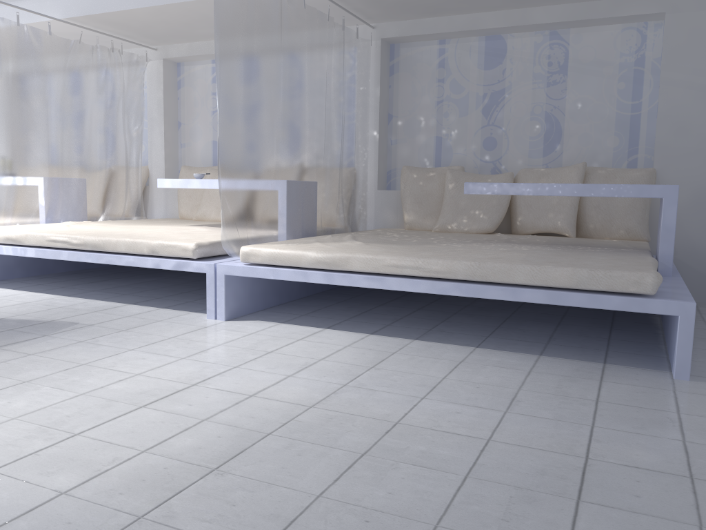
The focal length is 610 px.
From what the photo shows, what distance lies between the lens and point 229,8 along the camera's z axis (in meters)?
3.13

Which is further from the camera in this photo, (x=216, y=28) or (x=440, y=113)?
(x=440, y=113)

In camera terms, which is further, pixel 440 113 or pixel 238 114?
pixel 440 113

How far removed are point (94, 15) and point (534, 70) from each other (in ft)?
11.2

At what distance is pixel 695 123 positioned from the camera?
397cm

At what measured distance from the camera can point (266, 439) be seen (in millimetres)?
1696

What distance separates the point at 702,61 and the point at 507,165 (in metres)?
1.42

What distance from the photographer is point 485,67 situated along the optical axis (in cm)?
469

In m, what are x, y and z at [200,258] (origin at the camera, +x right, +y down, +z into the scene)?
(-0.85, -0.04, 3.41)

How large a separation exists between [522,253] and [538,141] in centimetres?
199

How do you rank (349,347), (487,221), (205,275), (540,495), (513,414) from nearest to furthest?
(540,495)
(513,414)
(349,347)
(487,221)
(205,275)

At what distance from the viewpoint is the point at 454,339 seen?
2.91m

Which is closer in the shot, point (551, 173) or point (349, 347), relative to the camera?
point (349, 347)

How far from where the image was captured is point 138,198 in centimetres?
567

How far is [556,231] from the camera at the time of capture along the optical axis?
418cm

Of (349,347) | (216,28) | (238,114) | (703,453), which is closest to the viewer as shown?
(703,453)

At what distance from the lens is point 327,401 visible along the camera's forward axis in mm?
2017

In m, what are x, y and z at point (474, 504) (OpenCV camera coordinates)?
(0.27, 0.53, 1.37)

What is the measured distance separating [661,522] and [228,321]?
2.30m

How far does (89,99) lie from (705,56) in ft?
15.0

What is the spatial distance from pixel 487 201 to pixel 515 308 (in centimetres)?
97

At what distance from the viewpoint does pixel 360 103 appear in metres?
4.74

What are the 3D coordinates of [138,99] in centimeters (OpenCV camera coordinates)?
(-195, -151, 557)
